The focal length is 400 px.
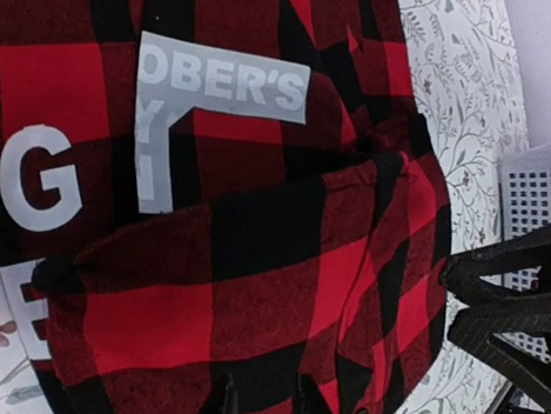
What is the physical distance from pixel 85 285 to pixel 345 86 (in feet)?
0.564

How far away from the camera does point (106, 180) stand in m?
0.130

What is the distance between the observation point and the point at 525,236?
0.468 ft

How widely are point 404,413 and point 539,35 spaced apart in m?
0.630

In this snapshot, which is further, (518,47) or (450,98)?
(518,47)

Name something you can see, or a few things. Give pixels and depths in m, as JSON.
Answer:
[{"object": "basket", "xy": [544, 192], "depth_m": 0.369}]

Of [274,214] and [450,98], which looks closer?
[274,214]

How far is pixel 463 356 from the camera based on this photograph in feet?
1.216

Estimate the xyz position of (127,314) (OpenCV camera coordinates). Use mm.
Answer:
(-44, 32, 111)

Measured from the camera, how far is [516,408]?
48.0 centimetres

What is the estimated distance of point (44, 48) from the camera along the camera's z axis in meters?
0.115

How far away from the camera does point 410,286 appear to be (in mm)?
231

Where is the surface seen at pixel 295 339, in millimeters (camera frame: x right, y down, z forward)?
(8, 51, 148)

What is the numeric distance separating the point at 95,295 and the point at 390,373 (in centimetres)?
18.0

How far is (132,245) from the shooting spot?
106 mm

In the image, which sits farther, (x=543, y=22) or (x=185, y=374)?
(x=543, y=22)

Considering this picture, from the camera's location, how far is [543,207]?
373 millimetres

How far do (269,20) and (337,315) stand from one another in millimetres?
130
